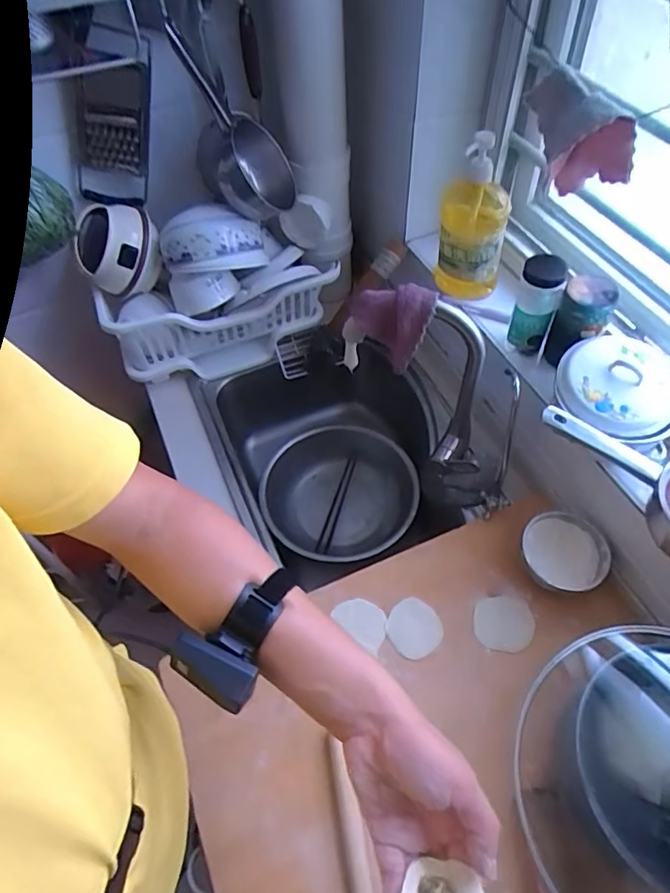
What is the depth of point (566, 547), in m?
0.757
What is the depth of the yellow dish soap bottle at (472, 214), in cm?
85.9
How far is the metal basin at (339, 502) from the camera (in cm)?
113.7
